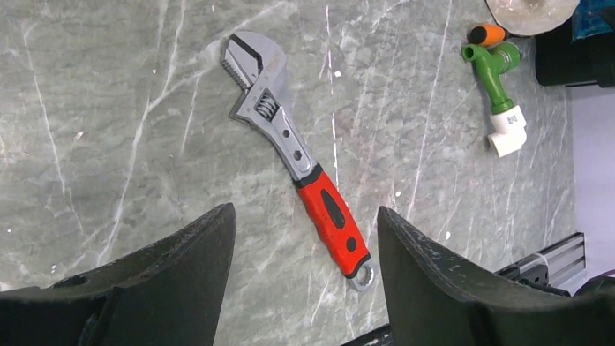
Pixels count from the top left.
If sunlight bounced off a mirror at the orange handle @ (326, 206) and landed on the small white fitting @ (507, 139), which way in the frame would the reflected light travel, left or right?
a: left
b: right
b
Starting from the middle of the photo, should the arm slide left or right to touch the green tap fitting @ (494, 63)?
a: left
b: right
b
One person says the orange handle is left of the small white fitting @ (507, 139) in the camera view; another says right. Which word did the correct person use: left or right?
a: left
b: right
a
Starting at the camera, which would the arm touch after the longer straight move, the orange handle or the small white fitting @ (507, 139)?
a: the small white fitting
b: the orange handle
a
